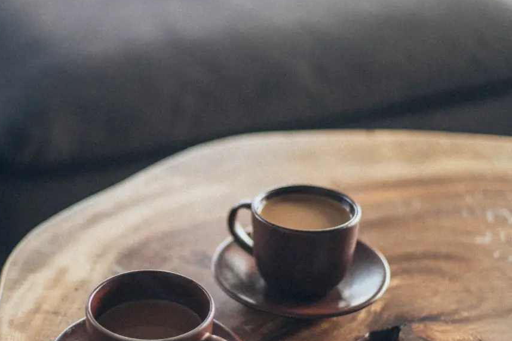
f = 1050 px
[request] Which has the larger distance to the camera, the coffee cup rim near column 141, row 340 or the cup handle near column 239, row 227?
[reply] cup handle
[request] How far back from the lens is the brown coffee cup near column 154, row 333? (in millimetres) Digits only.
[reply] 742
